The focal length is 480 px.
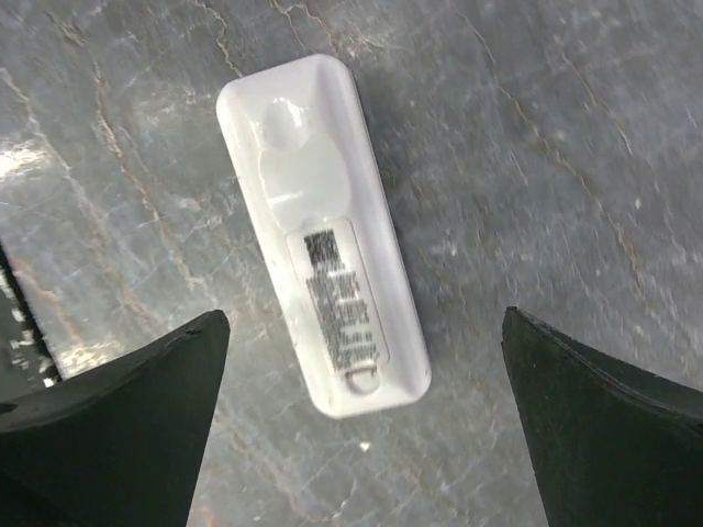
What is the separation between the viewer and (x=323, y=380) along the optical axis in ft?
0.596

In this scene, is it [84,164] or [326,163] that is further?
[84,164]

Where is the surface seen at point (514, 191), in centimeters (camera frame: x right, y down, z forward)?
(6.2, -2.7, 17.6)

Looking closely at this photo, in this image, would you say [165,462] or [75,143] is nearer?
[165,462]

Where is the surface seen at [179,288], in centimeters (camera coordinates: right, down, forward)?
(-7.1, 1.0, 20.0)

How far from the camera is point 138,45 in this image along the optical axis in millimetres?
178

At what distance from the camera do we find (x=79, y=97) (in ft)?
0.607

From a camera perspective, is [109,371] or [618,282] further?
[618,282]

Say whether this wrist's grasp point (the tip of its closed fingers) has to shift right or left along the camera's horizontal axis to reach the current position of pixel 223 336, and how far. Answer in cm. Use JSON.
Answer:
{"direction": "left", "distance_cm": 4.3}

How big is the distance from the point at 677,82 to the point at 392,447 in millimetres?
180

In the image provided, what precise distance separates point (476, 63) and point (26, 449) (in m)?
0.166

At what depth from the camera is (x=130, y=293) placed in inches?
8.00

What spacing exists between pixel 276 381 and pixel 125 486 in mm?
119

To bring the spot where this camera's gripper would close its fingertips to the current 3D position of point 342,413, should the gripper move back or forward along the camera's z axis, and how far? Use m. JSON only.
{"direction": "forward", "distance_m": 0.036}

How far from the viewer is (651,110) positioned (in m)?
0.164

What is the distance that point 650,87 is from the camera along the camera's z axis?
0.163 meters

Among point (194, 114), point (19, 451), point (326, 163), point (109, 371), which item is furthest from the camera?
point (194, 114)

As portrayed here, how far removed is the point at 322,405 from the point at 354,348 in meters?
0.030

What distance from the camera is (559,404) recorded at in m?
0.103

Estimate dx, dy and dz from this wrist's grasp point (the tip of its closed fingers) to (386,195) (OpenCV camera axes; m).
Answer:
(0.010, -0.043, 0.033)

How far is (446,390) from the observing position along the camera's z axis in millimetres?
199

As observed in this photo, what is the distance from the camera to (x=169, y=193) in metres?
0.191

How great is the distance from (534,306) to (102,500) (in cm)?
15.8

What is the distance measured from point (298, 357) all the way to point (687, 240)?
0.155 meters

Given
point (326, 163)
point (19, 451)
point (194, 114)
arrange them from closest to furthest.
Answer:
point (19, 451), point (326, 163), point (194, 114)

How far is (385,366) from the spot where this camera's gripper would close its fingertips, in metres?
0.035

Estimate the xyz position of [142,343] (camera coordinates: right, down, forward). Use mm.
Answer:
(-91, 35, 208)
